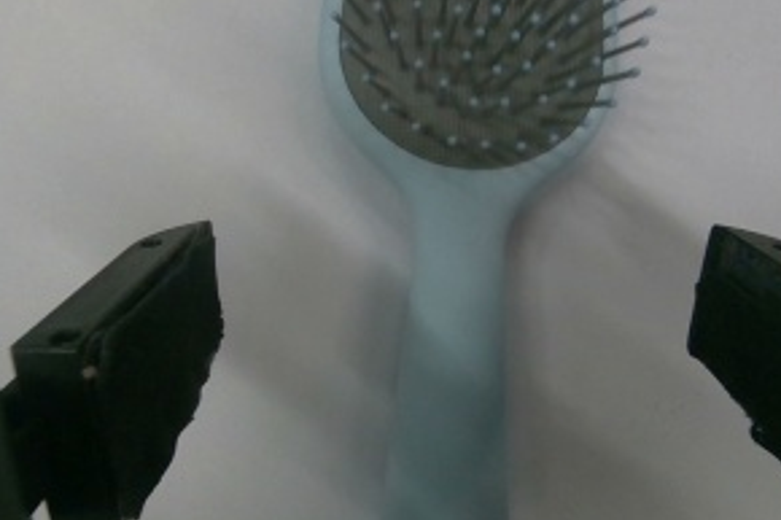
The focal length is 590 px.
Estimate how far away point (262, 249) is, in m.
0.147
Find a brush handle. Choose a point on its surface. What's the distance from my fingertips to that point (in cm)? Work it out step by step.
Where the fingertips would meet: pixel (440, 267), depth ~ 11.2 cm
Brush handle: pixel (445, 497), depth ~ 10.6 cm
Forward = object depth - fingertip depth = 10.6 - 11.2 = -0.6 cm
Right of the fingertips ~ 0.0 cm
Down from the fingertips ~ 4.1 cm
Distance = sqrt(forward**2 + right**2 + down**2) = sqrt((-0.6)**2 + 0.0**2 + 4.1**2) = 4.1 cm
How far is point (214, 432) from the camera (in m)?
0.140
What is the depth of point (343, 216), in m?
0.149
